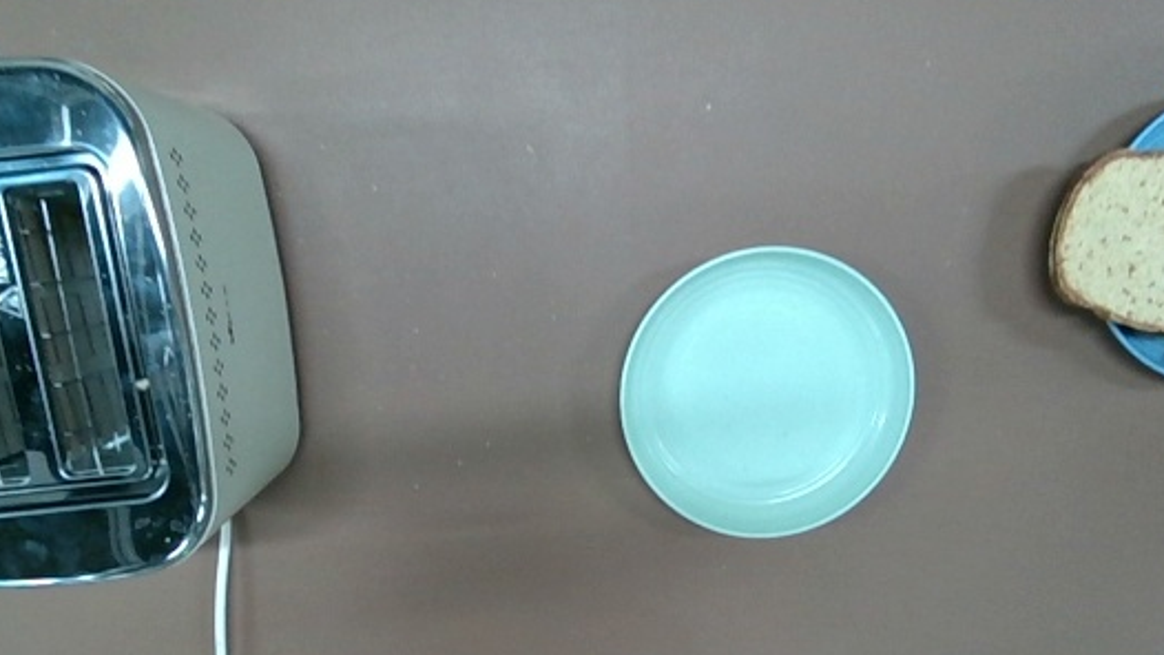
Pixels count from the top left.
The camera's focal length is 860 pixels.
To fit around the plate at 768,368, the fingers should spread 19.9 centimetres.
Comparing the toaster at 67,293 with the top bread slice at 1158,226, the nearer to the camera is the toaster.
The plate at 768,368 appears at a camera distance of 58.9 centimetres.
